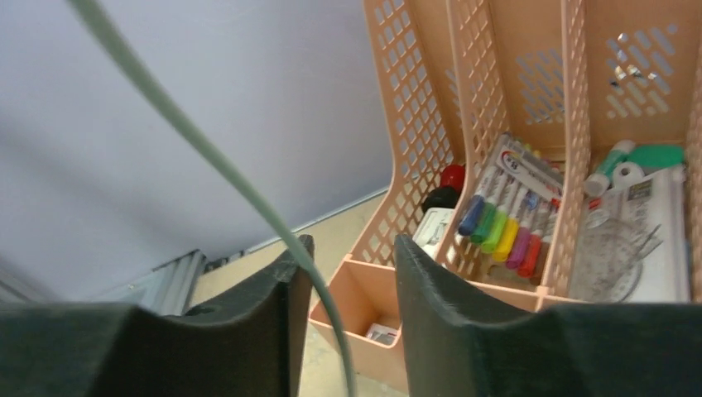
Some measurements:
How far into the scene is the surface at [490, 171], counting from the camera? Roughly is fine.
34 centimeters.
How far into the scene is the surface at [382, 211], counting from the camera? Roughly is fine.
36 centimeters.
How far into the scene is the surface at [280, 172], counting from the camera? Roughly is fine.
56 centimeters.
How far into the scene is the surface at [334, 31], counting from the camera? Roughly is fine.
46 centimeters.
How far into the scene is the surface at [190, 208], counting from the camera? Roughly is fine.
58 centimeters.
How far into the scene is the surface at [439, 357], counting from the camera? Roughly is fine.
7 centimeters.
